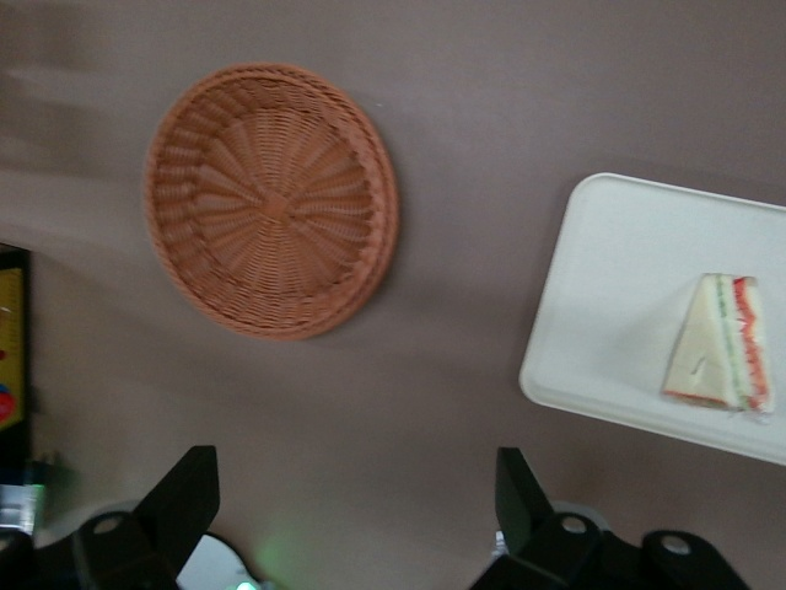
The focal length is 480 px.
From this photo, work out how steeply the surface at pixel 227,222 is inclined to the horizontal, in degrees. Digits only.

2

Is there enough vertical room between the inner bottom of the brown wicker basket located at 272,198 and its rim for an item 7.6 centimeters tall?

no

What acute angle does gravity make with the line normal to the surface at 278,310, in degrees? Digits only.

51

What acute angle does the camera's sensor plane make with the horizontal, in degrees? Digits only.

16

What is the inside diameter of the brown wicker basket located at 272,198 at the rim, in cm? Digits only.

27.3

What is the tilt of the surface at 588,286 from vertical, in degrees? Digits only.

90

